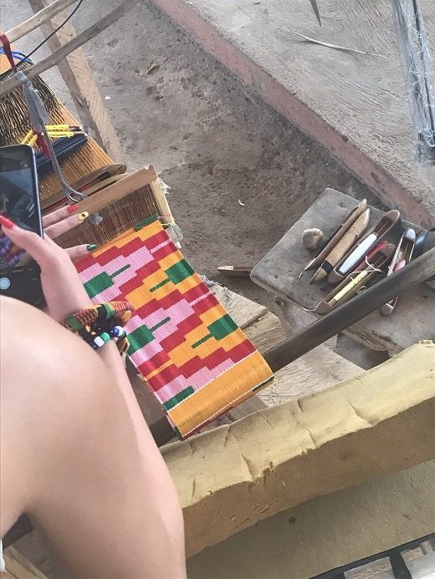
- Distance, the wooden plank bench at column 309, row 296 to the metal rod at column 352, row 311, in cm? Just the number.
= 24.6
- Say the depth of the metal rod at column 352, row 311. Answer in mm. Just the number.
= 1182
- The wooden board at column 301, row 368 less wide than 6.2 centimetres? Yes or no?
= no
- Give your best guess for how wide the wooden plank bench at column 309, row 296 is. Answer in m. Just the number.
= 0.239
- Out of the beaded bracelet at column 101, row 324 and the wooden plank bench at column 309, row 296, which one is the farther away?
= wooden plank bench
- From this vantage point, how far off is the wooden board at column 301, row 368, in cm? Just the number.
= 163.7
